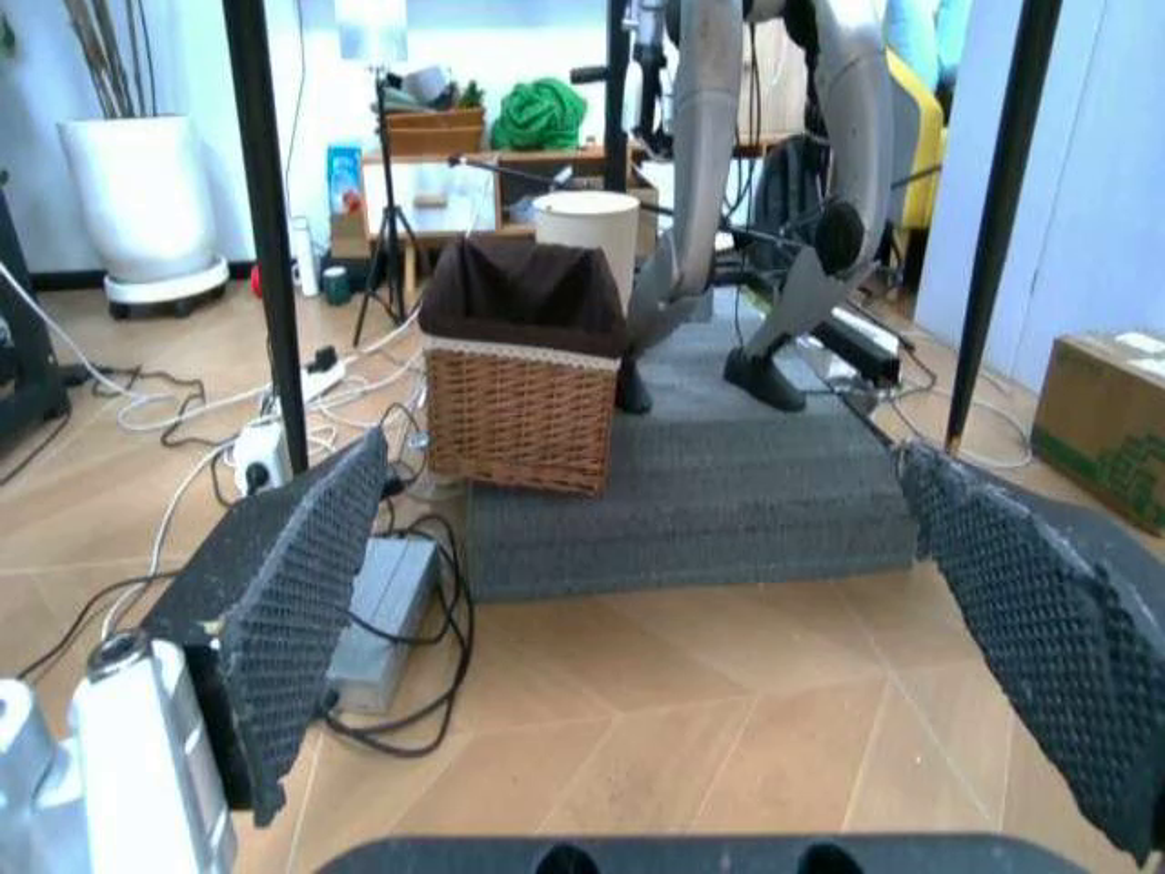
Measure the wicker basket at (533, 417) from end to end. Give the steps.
True size ≈ 28.8 cm
Edge pixels: (430, 406), (611, 426)
Size in pixels = √((611 − 430)² + (426 − 406)²) = 182 px
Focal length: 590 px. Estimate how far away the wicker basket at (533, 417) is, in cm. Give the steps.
Distance = focal length × true size / size in pixels = 590 × 28.8 / 182 = 93.4 cm
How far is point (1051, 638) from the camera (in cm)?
9.6
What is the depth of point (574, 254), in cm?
126.2
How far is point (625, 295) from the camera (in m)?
1.395
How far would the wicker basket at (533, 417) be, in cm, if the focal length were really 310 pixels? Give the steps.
Distance = focal length × true size / size in pixels = 310 × 28.8 / 182 = 49.1 cm
